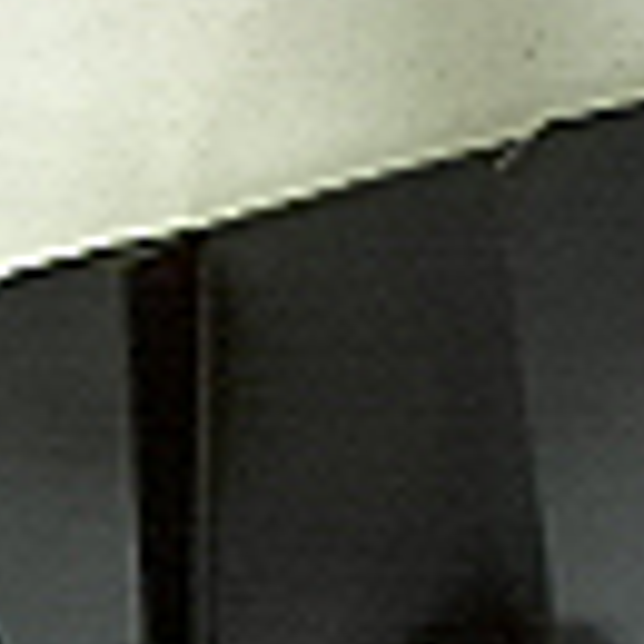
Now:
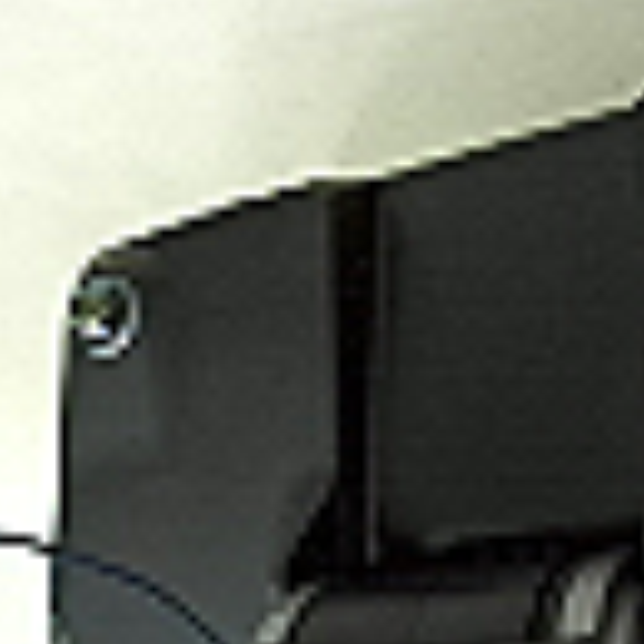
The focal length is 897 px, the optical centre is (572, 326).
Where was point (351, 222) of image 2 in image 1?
[150, 302]
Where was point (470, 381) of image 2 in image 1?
[319, 513]
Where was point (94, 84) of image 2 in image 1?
out of view
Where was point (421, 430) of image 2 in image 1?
[259, 577]
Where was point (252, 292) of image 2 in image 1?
[34, 394]
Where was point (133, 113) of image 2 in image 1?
out of view
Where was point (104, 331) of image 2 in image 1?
out of view
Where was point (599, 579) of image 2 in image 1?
out of view
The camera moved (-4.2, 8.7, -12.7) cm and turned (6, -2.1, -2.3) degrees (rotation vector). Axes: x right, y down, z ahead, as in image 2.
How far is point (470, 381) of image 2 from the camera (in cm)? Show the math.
In image 1: (319, 513)
Lens distortion: small
Without the rotation = (319, 513) rotated by (-6, 2.1, 2.3) degrees = (339, 601)
Shift in y = 601 - 381 = 220 px
Pixels from centre = 601 - 326 = 275 px
Depth = (focal length · move down - pixels from centre · move ahead) / shift = (897 · 8.7 - 275 · (-12.7)) / 220 = (7803.9 - (-3492.5)) / 220 = 11296.4 / 220 = 51.3 cm
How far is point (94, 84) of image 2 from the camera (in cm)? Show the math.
In image 1: out of view, so can't triangulate
Estimated depth ≈ 99.4 cm
